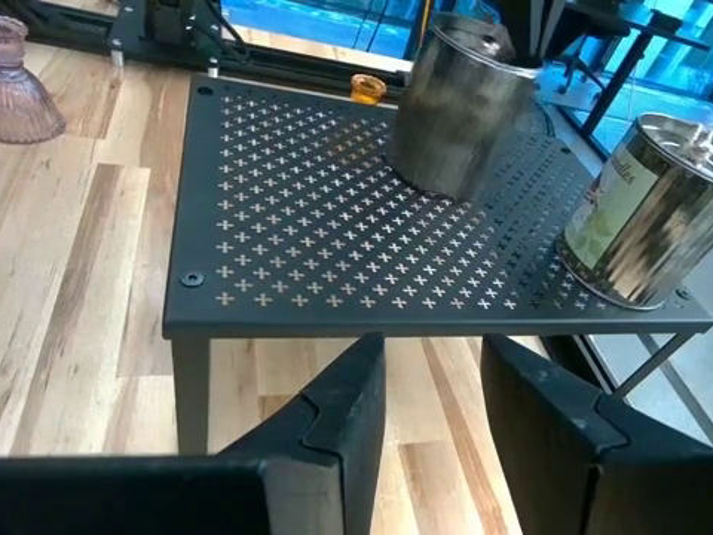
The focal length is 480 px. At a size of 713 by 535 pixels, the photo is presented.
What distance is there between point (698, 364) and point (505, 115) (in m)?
1.997

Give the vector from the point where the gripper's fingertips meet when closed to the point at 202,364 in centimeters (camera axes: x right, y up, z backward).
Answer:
(-8.9, -2.5, -11.7)

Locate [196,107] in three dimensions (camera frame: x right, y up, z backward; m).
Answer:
(-0.101, 0.102, -0.315)

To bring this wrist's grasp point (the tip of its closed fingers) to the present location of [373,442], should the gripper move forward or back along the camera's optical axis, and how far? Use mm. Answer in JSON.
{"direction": "back", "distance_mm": 25}

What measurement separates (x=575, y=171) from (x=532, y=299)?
18.9 cm

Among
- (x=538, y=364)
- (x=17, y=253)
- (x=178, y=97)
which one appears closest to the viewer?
(x=538, y=364)

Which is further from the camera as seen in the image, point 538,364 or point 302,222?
point 302,222

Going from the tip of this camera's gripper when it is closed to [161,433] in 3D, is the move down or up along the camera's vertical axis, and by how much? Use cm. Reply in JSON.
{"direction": "down", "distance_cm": 8.2}

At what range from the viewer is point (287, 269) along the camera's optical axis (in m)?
0.231

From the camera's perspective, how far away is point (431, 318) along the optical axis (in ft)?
0.762

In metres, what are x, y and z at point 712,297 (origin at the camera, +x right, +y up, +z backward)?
(1.692, -0.145, -2.143)

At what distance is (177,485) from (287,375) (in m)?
0.324

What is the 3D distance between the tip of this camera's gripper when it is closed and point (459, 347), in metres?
0.315

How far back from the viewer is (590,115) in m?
3.146

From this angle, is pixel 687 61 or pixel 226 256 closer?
pixel 226 256

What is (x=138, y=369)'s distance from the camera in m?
0.327

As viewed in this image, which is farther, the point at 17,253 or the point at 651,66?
the point at 651,66

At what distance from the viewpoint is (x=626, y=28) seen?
8.658 feet

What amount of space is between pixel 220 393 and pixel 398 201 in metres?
0.174

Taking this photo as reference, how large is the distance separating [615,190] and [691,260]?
57mm

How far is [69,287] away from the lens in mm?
360

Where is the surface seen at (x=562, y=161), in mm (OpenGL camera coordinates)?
(179, 92, -404)

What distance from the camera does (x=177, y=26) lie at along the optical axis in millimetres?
601

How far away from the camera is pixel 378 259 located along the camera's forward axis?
0.253 m

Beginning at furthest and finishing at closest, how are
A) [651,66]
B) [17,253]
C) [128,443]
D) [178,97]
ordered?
[651,66] > [178,97] > [17,253] > [128,443]

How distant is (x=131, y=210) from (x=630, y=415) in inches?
17.31

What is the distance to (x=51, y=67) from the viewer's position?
55.9cm
